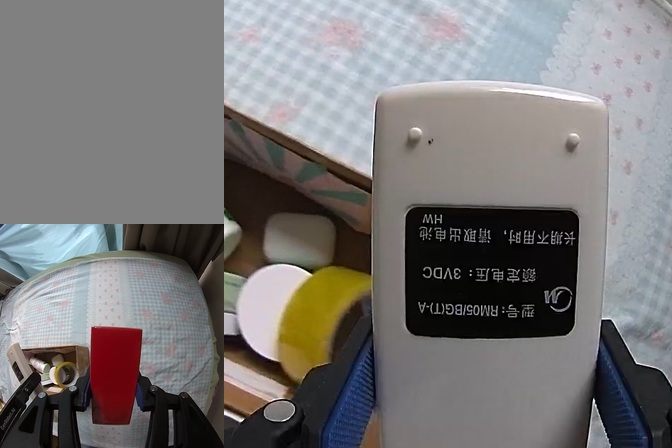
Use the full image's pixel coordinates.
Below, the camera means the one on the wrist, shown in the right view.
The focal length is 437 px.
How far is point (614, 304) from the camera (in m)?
0.417
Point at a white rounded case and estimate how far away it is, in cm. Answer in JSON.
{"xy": [299, 239], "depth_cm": 33.4}
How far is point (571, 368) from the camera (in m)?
0.100
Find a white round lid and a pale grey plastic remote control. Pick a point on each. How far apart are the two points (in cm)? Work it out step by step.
White round lid: pixel (271, 305), depth ≈ 27.7 cm
Pale grey plastic remote control: pixel (491, 323), depth ≈ 9.8 cm
Gap in the image plane ≈ 15.4 cm
Depth gap = 27.7 − 9.8 = 17.9 cm
Total distance = √(gap in the image plane² + depth gap²) = √(15.4² + 17.9²) = 23.6 cm
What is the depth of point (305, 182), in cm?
30.0
